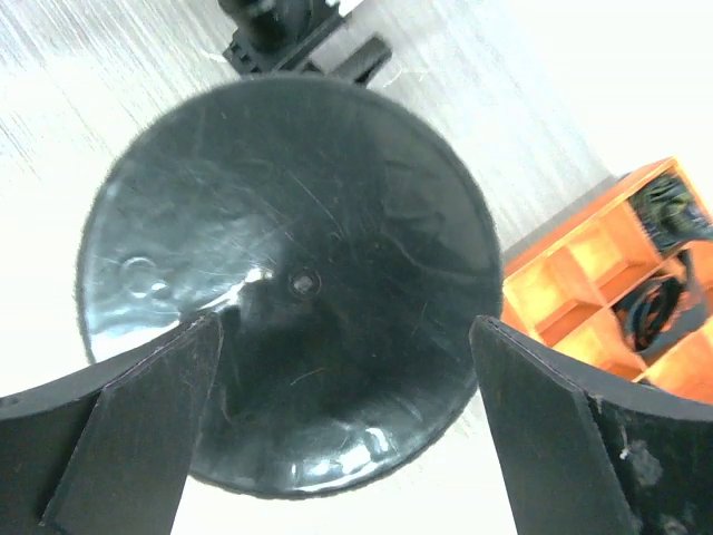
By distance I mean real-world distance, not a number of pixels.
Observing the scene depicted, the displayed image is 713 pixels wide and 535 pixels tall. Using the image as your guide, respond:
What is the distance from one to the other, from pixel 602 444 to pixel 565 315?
46.7 cm

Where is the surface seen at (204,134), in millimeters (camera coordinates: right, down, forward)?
(-61, -57, 181)

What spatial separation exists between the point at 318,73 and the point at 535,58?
1.031ft

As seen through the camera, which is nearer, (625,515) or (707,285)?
(625,515)

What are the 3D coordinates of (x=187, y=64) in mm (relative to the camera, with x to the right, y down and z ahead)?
(-167, -214, 446)

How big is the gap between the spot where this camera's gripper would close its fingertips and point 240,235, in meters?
0.063

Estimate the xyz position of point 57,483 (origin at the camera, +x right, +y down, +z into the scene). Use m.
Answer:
(-0.046, 0.033, 0.068)

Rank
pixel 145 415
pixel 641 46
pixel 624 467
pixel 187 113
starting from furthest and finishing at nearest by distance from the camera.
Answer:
1. pixel 641 46
2. pixel 187 113
3. pixel 145 415
4. pixel 624 467

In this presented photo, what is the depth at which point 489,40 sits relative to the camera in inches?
19.79

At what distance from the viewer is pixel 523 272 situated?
1.481 ft

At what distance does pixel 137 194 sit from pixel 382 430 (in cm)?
14.1

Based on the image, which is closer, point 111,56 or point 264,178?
point 264,178

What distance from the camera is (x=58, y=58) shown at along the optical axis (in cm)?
42.6

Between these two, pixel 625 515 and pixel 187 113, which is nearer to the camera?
pixel 625 515

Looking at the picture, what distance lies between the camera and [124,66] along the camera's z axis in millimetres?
436

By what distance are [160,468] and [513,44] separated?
1.847 ft

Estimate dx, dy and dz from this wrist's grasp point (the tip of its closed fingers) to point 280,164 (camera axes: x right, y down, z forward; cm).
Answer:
(-2.7, -6.3, 3.5)

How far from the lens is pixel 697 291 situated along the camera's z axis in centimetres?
45.4

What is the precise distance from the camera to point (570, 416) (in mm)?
83

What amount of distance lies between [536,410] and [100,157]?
463 millimetres

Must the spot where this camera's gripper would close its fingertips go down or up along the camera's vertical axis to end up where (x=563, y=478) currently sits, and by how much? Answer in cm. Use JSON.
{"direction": "down", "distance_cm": 2.4}

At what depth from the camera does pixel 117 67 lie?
1.427 feet

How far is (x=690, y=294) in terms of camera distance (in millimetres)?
446

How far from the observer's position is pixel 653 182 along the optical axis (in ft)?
1.541

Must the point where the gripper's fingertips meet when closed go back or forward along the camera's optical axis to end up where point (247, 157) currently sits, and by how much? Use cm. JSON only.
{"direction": "forward", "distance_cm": 3.3}

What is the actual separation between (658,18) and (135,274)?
1.894 feet

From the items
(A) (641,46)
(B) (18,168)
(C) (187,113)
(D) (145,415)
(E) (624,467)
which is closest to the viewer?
(E) (624,467)
